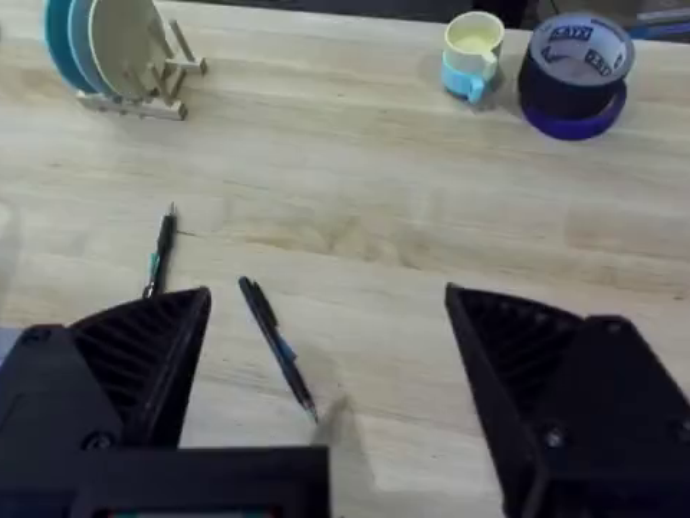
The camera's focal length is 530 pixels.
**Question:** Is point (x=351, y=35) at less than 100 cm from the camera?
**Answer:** Yes

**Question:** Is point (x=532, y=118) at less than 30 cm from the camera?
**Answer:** No

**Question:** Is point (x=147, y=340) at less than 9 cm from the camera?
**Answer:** No

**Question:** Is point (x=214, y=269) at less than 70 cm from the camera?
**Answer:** Yes

